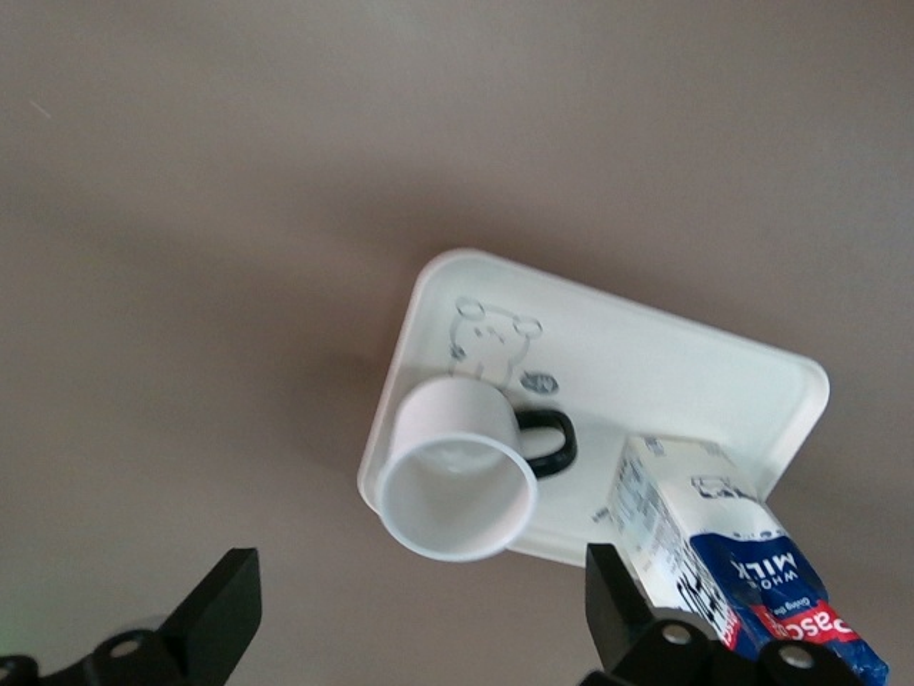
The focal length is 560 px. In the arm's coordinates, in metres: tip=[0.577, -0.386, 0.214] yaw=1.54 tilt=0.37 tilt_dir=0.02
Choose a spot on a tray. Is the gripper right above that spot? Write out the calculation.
Tray: pixel (626, 368)
Where the gripper would land: (437, 295)
Gap right in the picture ~ 0.130 m
Gap up in the picture ~ -0.057 m
Picture right, in the arm's axes = (cos(yaw), sin(yaw)) = (cos(1.54), sin(1.54)) = (0.031, 1.000)
Picture up, in the arm's axes = (-sin(yaw), cos(yaw)) = (-1.000, 0.031)
Move = gap right * picture right + gap up * picture up = 0.130 * (0.031, 1.000) + (-0.057) * (-1.000, 0.031) = (0.061, 0.128) m
Goal = tip + move = (0.577, -0.386) + (0.061, 0.128) = (0.638, -0.258) m
Distance to move = sqrt(0.061**2 + 0.128**2) = 0.142 m
Lined up (within 0.02 m)? 0.142 >= 0.02, so no
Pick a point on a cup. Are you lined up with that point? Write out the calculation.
Cup: pixel (454, 479)
Where the gripper would land: (437, 295)
Gap right in the picture ~ 0.007 m
Gap up in the picture ~ -0.138 m
Picture right, in the arm's axes = (cos(yaw), sin(yaw)) = (cos(1.54), sin(1.54)) = (0.031, 1.000)
Picture up, in the arm's axes = (-sin(yaw), cos(yaw)) = (-1.000, 0.031)
Move = gap right * picture right + gap up * picture up = 0.007 * (0.031, 1.000) + (-0.138) * (-1.000, 0.031) = (0.138, 0.003) m
Goal = tip + move = (0.577, -0.386) + (0.138, 0.003) = (0.715, -0.383) m
Distance to move = sqrt(0.138**2 + 0.003**2) = 0.138 m
Lined up (within 0.02 m)? 0.138 >= 0.02, so no
